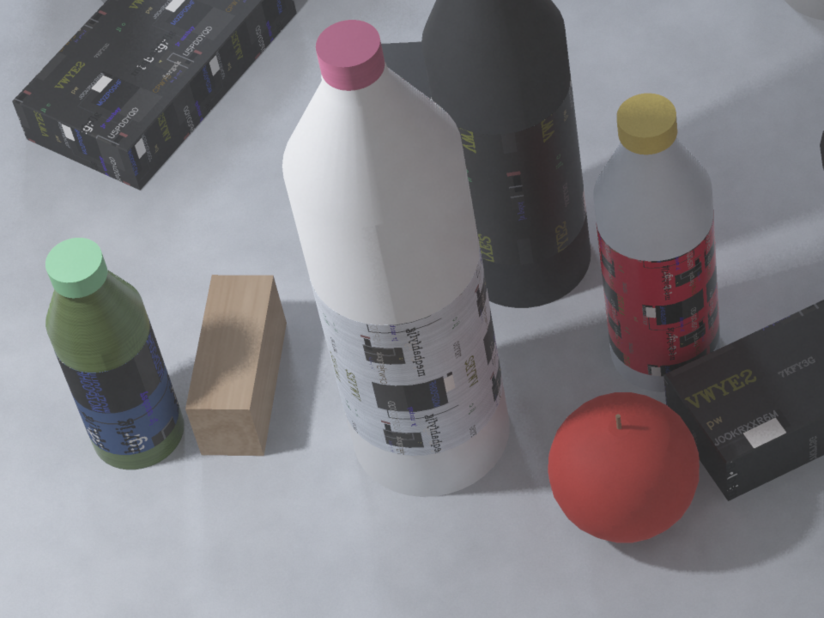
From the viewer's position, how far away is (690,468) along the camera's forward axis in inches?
50.47

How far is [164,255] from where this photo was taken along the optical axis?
4.871ft

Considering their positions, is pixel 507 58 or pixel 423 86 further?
pixel 423 86

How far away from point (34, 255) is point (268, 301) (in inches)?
7.18

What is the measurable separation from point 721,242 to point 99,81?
397mm

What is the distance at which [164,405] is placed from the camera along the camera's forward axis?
4.485 feet

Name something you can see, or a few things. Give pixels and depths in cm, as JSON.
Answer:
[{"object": "block", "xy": [236, 366], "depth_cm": 136.9}]

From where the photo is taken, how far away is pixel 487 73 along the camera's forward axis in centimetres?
127.6

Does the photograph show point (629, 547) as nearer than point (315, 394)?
Yes

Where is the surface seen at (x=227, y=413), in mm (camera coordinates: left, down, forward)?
(101, 57, 1354)

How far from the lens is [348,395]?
4.289 feet

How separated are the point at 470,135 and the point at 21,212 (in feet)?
1.126

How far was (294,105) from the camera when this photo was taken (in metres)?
1.547

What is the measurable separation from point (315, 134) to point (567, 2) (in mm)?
444

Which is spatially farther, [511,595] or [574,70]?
[574,70]

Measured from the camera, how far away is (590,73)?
1531 mm

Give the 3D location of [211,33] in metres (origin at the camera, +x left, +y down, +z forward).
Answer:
(0.125, -0.172, 1.542)

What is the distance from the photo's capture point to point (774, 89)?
1503mm
